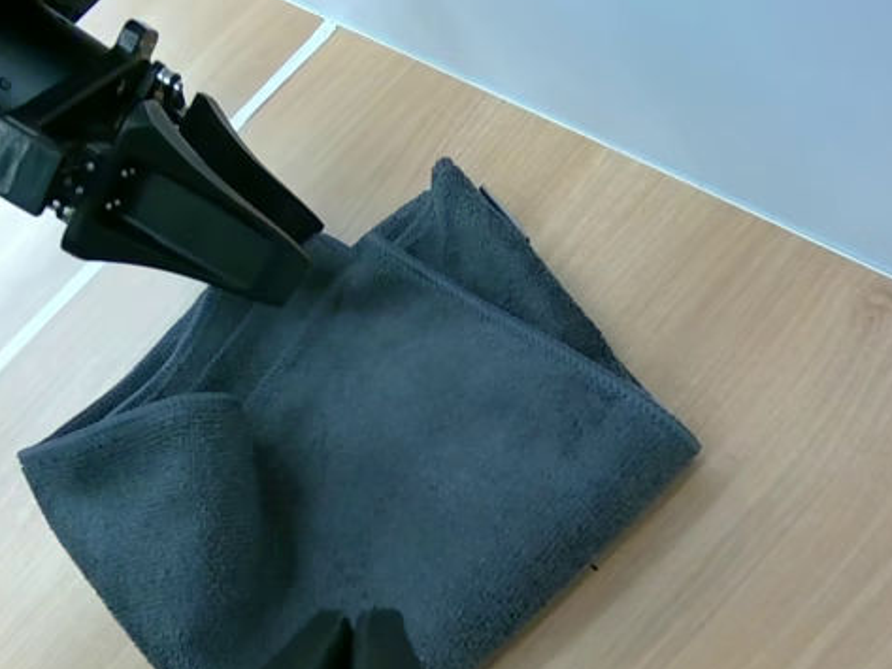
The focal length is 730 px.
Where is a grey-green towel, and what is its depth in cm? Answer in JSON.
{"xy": [419, 438], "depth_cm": 28.0}
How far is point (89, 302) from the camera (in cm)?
39.6
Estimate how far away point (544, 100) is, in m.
0.333
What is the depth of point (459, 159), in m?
0.349
